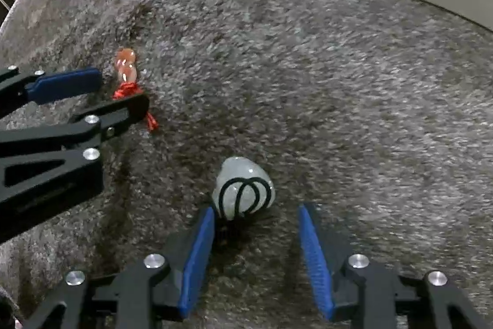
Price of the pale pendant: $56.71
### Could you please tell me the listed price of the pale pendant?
$56.71

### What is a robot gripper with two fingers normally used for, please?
It is normally used for grasping, holding and moving objects.

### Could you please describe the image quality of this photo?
Slightly soft and grainy.

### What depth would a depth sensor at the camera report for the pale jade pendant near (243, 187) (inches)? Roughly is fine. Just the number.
5

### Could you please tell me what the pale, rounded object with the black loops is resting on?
It is resting on a grey-brown, carpet-like surface.

